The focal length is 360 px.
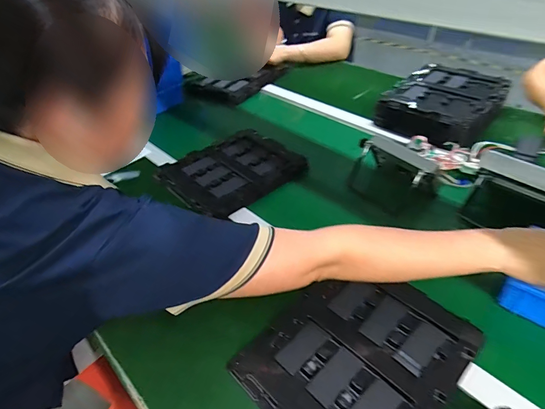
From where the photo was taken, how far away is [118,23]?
377 mm

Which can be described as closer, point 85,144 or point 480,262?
point 85,144

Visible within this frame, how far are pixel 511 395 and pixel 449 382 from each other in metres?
0.065

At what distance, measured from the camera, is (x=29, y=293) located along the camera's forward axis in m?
0.378

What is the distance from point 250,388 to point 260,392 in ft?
0.046

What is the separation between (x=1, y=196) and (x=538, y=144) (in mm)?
982

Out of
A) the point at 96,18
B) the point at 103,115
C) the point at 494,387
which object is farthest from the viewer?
the point at 494,387

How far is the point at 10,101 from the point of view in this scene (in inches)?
17.40

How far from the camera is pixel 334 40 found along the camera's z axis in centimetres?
126.4

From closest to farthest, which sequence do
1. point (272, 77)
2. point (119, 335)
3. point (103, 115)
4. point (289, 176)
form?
point (103, 115) < point (119, 335) < point (289, 176) < point (272, 77)

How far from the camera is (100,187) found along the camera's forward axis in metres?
0.416

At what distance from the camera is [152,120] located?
0.540m

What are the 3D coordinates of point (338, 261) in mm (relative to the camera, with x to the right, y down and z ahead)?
(79, 69, 445)

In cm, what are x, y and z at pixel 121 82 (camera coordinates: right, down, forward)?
(-17.4, -14.0, 41.1)

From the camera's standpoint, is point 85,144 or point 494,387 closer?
point 85,144

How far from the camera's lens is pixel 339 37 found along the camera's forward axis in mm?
1265

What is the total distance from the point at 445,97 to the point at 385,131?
0.509 feet

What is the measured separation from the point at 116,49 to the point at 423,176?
20.86 inches

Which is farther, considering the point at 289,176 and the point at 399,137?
the point at 399,137

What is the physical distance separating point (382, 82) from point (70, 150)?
1.087 metres

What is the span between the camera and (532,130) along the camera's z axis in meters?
0.865

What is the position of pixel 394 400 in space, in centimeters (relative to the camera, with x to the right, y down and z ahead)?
(14.6, 23.6, 44.4)

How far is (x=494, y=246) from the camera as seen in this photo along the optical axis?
0.471m
